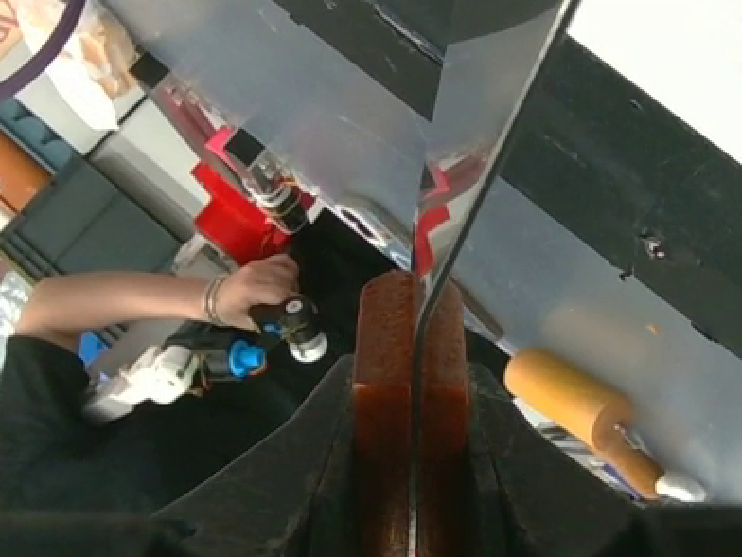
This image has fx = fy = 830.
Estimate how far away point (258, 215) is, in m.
1.023
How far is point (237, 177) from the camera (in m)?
0.885
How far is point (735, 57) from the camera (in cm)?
18.2
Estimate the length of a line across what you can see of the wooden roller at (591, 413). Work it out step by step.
True size ≈ 15.5 cm
Edge pixels: (517, 355), (662, 468)
Size in pixels = √((662 − 517)² + (468 − 355)²) = 184 px
